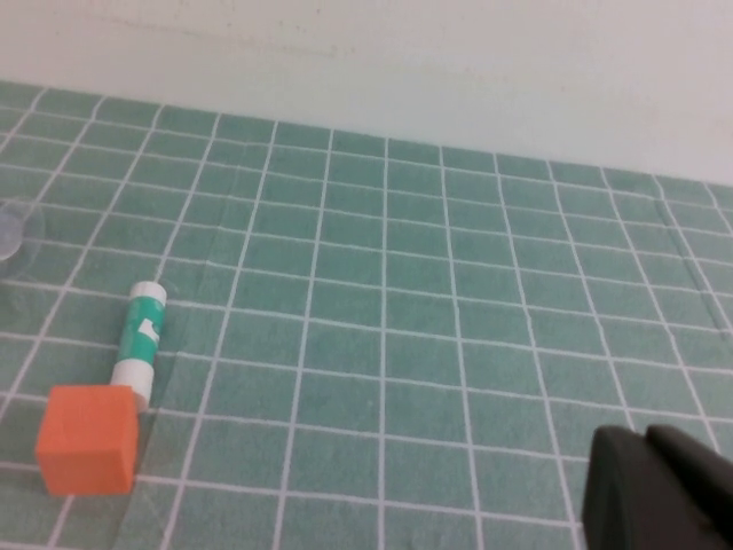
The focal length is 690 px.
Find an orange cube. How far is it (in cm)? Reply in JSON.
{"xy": [87, 435], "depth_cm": 30.1}
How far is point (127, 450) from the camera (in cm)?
31.5
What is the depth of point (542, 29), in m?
0.546
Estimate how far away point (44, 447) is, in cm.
29.2
